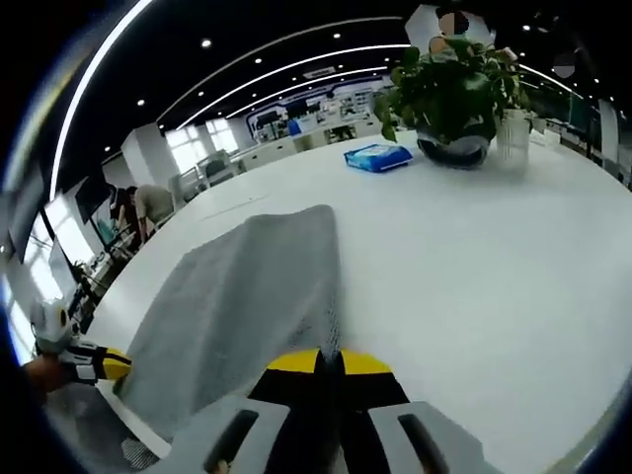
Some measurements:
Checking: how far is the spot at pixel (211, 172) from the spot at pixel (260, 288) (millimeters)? That's roughly 2846 mm.
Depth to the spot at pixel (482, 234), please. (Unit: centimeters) Close to 19.1 cm.
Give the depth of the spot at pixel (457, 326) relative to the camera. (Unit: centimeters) 12.8 cm from the camera.
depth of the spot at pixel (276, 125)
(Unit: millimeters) The depth is 4693 mm.
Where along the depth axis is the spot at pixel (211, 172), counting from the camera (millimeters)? Approximately 2370 mm.
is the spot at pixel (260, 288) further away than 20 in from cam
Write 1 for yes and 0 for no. 0
